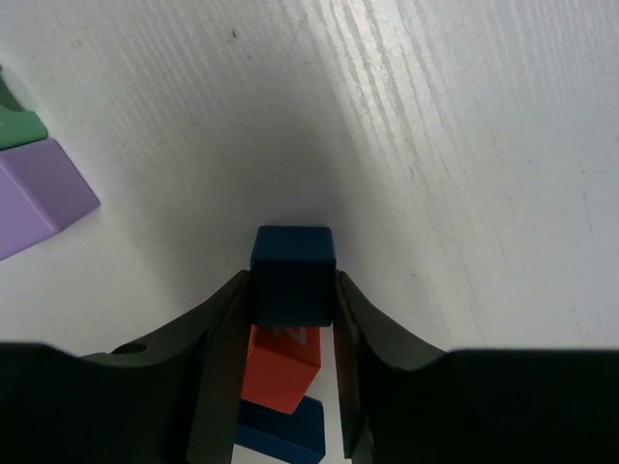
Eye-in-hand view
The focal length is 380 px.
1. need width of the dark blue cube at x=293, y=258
2.9 centimeters
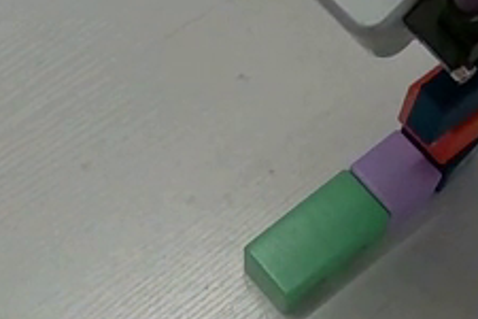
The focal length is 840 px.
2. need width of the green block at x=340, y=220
3.4 centimeters
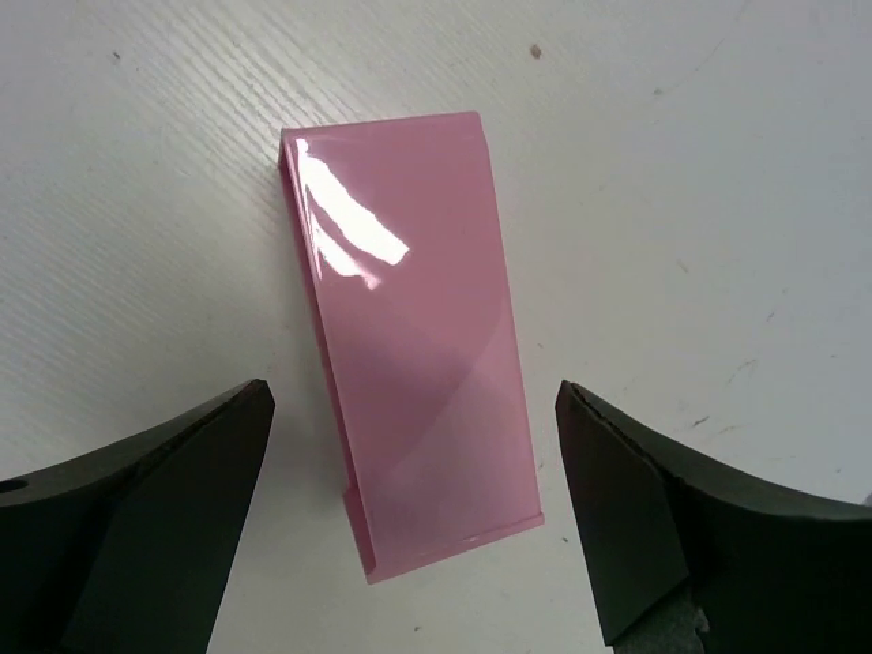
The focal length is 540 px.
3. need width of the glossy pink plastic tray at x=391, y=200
7.1 centimeters
